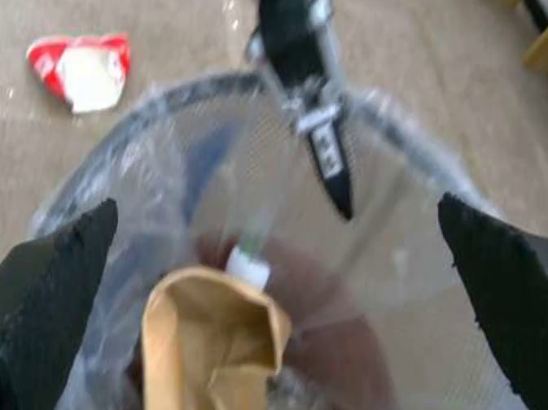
Operator: Ranking point (380, 62) and the torn brown paper bag at (208, 361) by distance from the camera, which comes out farther? Use a full sentence.
Robot: In terms of distance to the camera, between point (380, 62) and the torn brown paper bag at (208, 361) the larger belongs to point (380, 62).
Operator: For this image, determine the depth of point (243, 263). Tell me briefly.
Robot: Point (243, 263) sits 294mm from the camera.
Operator: Is it point (13, 263) or point (367, 253) that's farther from the camera? Use a full sentence.
Robot: In terms of distance to the camera, between point (13, 263) and point (367, 253) the larger belongs to point (367, 253).
